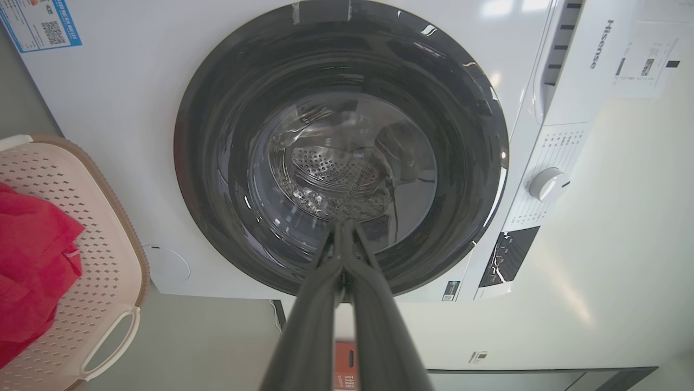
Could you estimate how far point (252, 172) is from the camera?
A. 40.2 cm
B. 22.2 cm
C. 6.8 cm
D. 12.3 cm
A.
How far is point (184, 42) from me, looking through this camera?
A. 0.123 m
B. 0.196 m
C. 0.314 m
C.
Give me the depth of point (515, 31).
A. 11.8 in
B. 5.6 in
A.
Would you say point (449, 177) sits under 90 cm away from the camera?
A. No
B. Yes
B.
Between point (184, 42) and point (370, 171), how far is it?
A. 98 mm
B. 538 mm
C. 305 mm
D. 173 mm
C.
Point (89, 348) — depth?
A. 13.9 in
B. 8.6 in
A.
